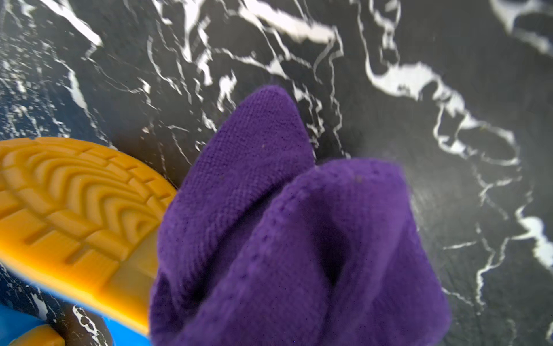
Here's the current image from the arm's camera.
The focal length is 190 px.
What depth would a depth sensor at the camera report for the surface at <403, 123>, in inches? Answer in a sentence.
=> The depth is 4.2 inches.
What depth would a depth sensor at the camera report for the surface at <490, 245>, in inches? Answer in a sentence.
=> The depth is 4.3 inches.
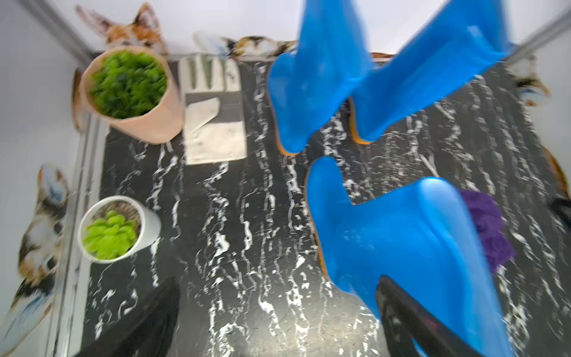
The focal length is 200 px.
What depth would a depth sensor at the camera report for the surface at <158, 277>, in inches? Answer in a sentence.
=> The depth is 14.5 inches.
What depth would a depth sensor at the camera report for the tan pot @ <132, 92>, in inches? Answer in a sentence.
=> The depth is 12.9 inches.
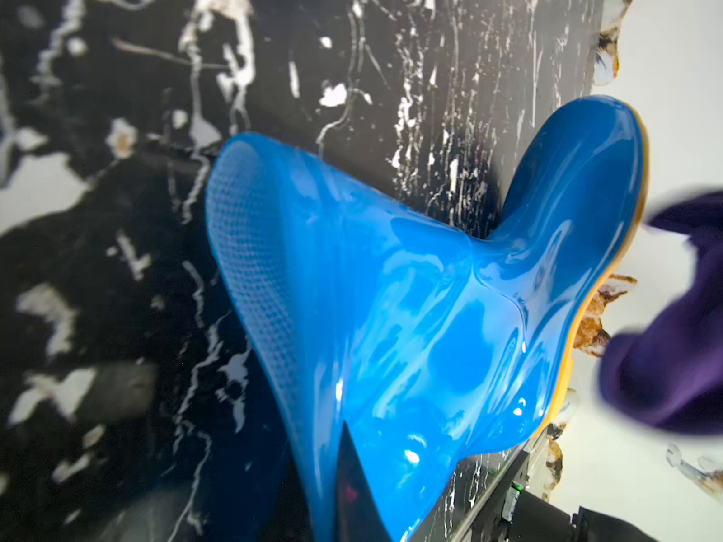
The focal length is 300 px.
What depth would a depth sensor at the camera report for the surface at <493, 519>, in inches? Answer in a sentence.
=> The depth is 14.3 inches.
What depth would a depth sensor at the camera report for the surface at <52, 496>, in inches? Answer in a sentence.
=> The depth is 2.5 inches.
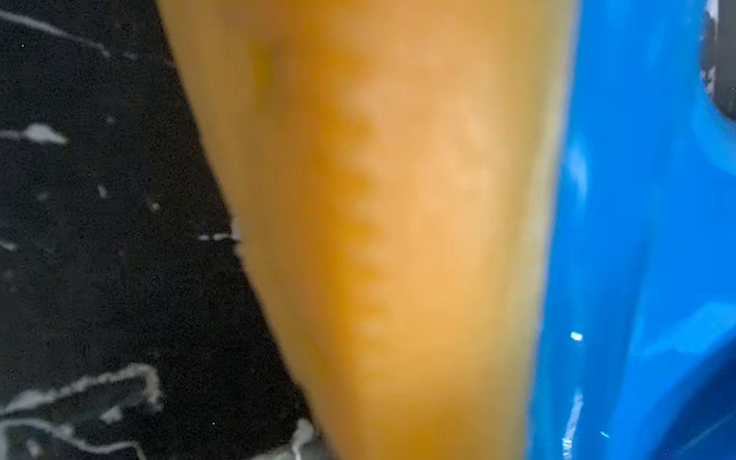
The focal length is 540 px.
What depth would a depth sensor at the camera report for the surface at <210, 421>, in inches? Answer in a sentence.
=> The depth is 4.3 inches.
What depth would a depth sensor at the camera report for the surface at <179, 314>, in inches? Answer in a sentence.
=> The depth is 4.1 inches.
